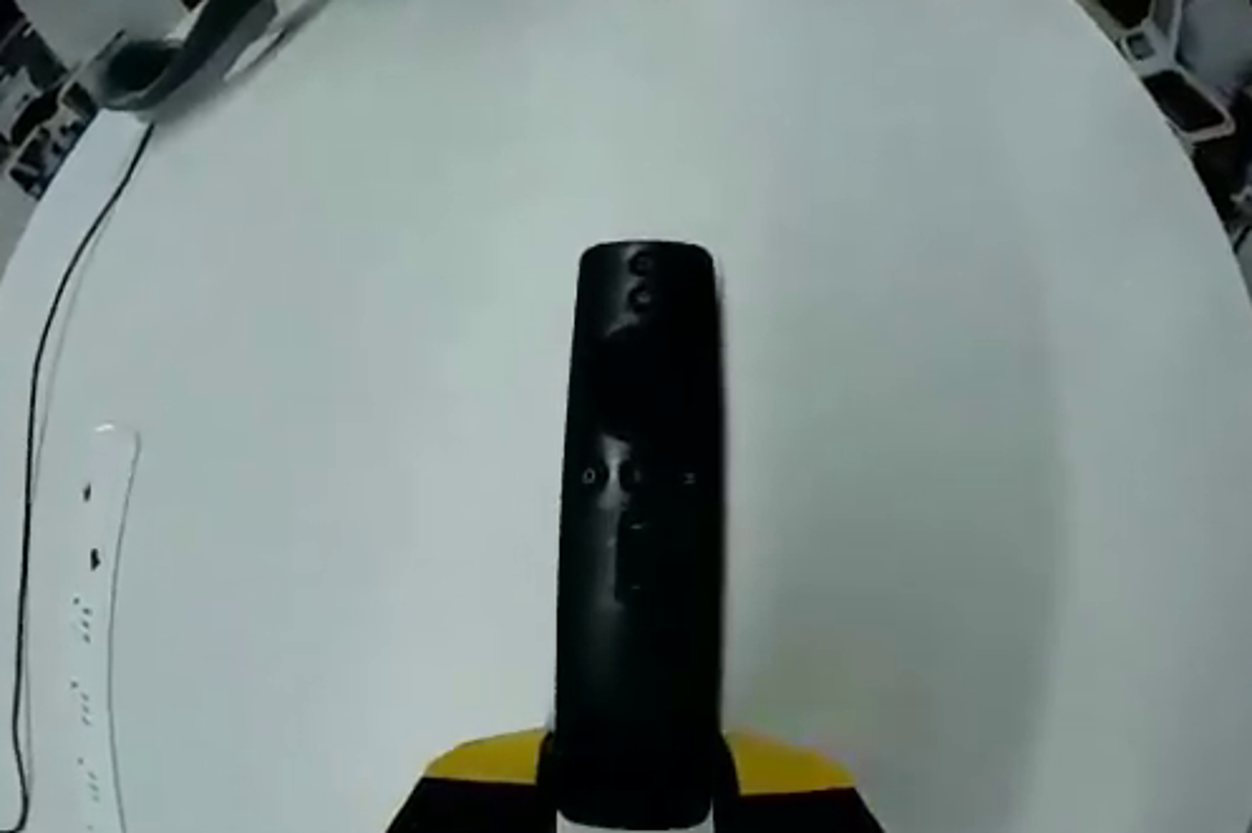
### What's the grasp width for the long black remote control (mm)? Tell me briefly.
Roughly 37 millimeters.

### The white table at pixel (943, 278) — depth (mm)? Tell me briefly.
About 155 millimeters from the camera.

